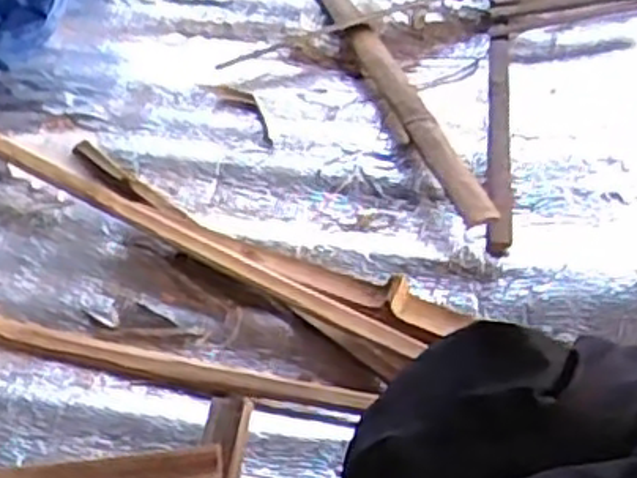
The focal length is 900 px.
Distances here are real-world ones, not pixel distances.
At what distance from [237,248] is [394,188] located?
180 mm

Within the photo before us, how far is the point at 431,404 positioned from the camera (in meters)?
0.551

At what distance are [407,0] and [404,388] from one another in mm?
700

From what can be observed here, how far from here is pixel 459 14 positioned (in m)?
1.123

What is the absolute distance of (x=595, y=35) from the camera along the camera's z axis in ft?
3.498

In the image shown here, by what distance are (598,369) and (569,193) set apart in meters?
0.371

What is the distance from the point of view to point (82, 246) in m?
0.867

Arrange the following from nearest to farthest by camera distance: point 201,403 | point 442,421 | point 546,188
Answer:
1. point 442,421
2. point 201,403
3. point 546,188

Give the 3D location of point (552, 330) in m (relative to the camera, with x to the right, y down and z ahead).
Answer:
(0.202, 0.079, 0.773)

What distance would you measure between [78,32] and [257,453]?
62.8 cm

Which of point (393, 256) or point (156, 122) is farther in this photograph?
point (156, 122)

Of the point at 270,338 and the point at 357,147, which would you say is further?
the point at 357,147

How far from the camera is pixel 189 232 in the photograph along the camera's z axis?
848mm

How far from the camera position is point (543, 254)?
0.829 m

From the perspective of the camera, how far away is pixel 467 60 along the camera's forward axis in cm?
106.0

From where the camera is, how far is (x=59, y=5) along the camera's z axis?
3.355 ft

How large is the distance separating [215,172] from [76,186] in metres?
0.138

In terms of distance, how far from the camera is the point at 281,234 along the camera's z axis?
0.875 meters

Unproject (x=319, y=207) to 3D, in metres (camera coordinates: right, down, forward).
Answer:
(0.001, -0.032, 0.900)

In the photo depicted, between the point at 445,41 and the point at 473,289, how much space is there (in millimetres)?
402

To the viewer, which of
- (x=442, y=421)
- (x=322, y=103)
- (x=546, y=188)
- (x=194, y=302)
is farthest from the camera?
(x=322, y=103)

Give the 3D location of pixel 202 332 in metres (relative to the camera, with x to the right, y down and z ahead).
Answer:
(-0.101, 0.081, 0.791)
